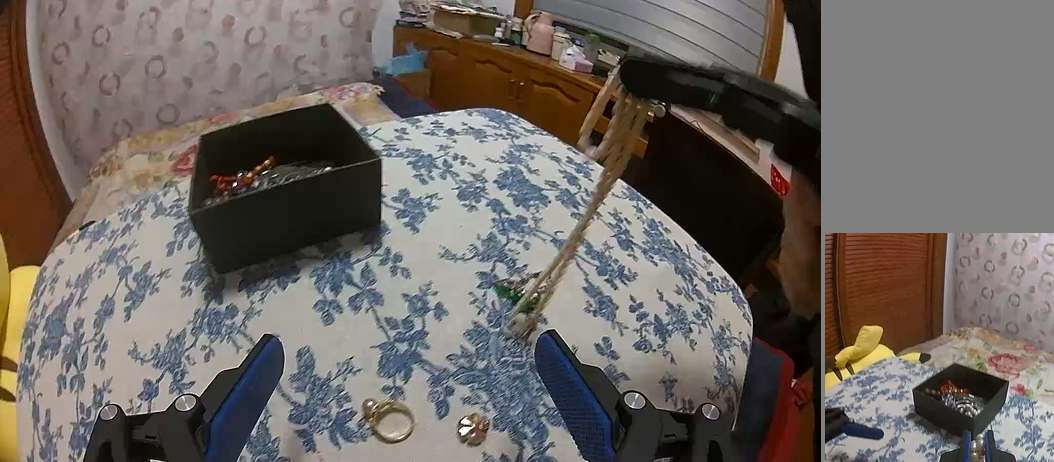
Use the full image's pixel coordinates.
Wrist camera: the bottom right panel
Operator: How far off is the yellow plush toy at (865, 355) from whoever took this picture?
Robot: approximately 0.78 metres
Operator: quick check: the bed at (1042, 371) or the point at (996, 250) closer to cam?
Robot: the bed at (1042, 371)
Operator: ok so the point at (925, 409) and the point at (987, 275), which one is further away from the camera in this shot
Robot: the point at (987, 275)
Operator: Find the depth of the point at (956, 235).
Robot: approximately 2.14 metres
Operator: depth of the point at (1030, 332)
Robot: approximately 1.98 metres
